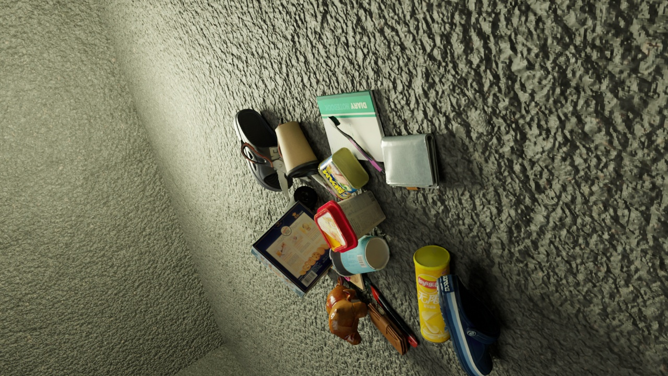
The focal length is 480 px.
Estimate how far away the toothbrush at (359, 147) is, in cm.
102.3
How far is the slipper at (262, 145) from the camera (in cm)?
134.5
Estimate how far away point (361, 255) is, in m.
1.094
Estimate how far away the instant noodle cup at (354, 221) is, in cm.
108.7
